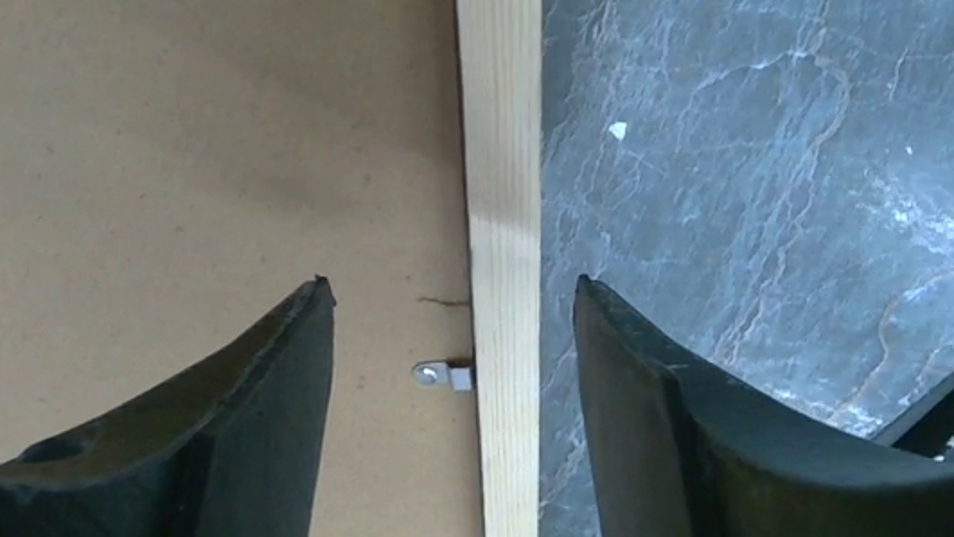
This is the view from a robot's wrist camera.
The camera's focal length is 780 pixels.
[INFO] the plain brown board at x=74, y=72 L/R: Left
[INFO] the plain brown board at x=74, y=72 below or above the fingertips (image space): Above
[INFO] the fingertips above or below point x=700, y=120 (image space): Below
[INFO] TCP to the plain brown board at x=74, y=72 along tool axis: 4cm
